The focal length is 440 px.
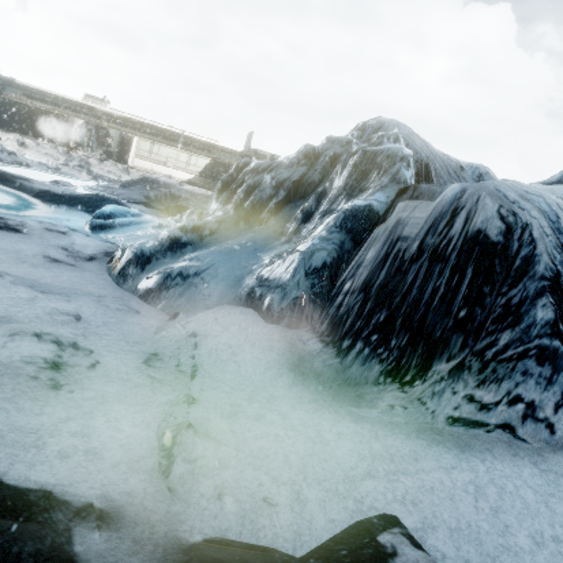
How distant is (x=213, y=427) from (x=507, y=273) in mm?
3396

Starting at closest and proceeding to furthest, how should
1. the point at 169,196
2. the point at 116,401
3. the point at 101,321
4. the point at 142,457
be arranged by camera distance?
1. the point at 142,457
2. the point at 116,401
3. the point at 101,321
4. the point at 169,196

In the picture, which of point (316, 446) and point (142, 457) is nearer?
point (142, 457)

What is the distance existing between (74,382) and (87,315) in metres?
2.12

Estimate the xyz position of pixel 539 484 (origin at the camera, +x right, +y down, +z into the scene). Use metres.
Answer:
(1.89, 1.51, 3.62)

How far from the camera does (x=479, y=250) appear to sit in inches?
194

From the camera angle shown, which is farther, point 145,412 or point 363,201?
point 363,201

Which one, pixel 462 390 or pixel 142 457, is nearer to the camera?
pixel 142 457

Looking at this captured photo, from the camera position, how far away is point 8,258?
763 cm

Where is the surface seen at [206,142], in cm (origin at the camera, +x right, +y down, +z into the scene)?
(-751, -1377, 4191)

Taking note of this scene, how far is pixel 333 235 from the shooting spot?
688 cm

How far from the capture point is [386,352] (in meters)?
5.32

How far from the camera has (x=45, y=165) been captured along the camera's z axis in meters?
25.5

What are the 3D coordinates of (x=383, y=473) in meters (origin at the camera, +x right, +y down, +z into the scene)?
(0.78, 1.52, 3.66)

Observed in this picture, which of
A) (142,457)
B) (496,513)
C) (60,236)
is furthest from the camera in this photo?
(60,236)

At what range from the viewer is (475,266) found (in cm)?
491

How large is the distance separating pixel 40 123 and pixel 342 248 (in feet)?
127

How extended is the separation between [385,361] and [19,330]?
431 centimetres

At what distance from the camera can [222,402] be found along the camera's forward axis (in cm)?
479

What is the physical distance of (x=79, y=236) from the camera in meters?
10.2

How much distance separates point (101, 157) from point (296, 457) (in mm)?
38768

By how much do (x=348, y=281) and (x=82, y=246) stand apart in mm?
6441

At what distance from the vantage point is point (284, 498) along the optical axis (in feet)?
11.0
